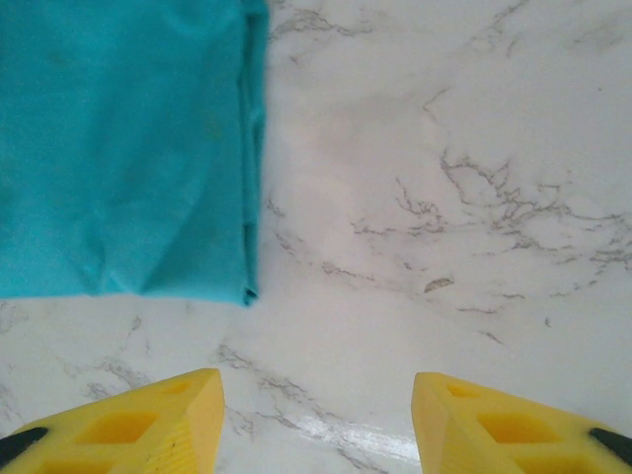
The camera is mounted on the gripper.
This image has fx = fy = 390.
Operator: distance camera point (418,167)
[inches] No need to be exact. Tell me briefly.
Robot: Roughly 8 inches from the viewpoint.
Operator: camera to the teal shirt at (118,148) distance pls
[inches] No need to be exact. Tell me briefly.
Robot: Looks like 10 inches.
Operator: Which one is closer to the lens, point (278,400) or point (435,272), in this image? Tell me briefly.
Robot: Pretty sure it's point (435,272).
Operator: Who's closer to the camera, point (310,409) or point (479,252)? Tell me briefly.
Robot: Point (479,252) is nearer.
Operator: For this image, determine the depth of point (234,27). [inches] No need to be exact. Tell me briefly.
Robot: Looks like 9 inches.
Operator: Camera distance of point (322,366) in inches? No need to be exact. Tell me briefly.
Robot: Its depth is about 9 inches.
